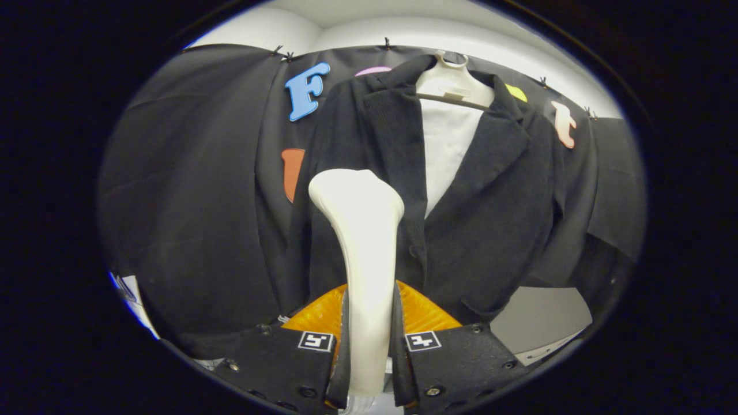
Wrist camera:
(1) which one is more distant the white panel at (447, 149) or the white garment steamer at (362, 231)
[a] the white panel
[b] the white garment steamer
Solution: a
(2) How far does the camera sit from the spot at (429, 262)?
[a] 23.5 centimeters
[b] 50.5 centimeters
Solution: a
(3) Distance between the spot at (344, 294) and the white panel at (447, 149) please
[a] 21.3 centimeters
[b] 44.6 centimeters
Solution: a
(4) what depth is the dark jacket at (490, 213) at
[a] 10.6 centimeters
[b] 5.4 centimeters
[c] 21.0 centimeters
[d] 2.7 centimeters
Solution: c
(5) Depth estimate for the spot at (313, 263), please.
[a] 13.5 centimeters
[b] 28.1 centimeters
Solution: b
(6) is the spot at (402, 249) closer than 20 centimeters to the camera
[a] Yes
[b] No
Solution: b
